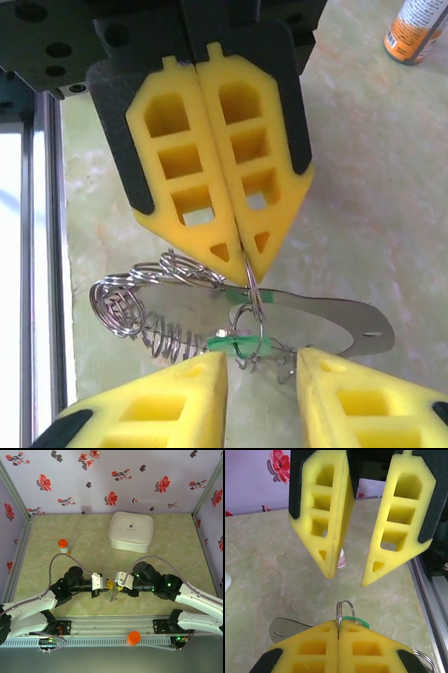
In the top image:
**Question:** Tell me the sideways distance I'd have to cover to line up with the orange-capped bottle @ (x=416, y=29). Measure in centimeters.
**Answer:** 17.2 cm to the right.

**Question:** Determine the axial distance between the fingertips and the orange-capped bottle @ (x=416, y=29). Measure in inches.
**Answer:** Roughly 14.6 in.

